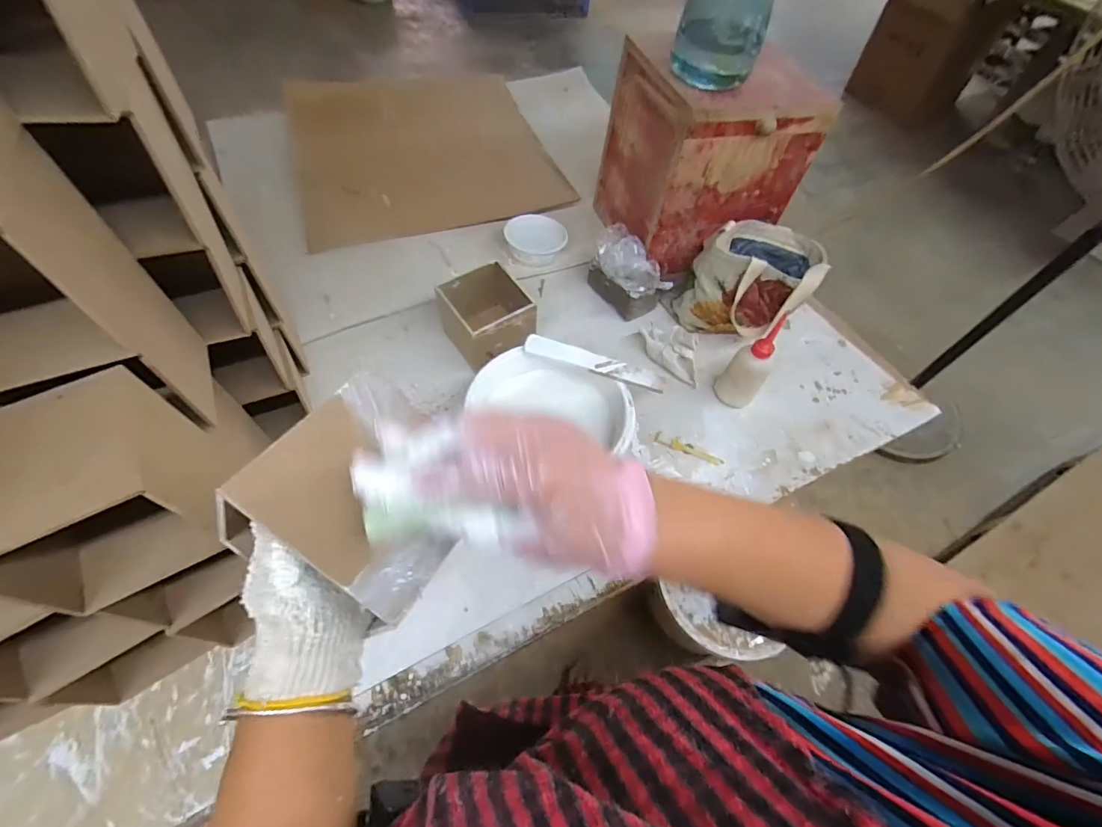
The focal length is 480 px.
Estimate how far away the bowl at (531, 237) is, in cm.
88.5
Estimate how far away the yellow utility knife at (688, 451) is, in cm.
71.4
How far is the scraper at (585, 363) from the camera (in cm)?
67.2
